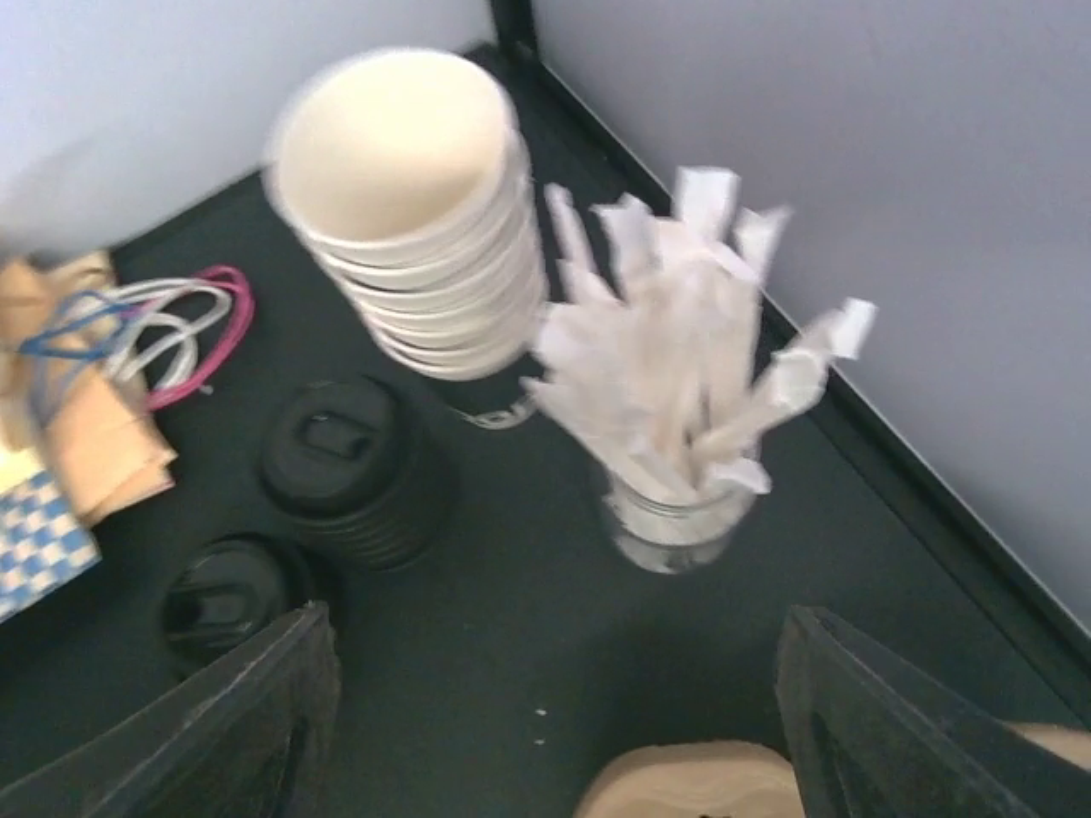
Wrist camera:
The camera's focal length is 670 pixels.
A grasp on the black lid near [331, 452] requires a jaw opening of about 7 cm.
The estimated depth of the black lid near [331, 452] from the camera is 33 cm.
